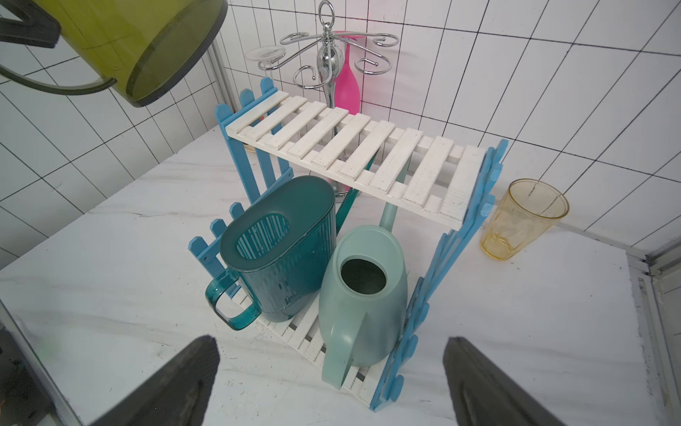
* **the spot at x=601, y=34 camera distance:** 348 mm.
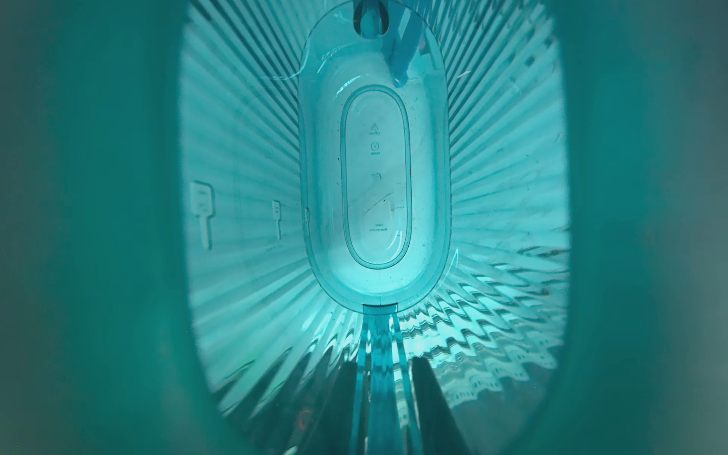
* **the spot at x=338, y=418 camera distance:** 61 mm.
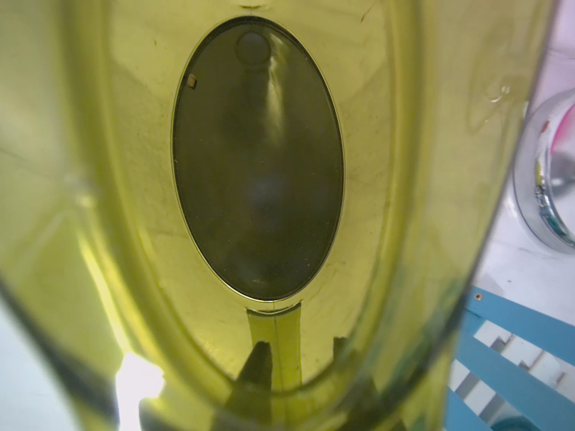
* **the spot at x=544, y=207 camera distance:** 215 mm.
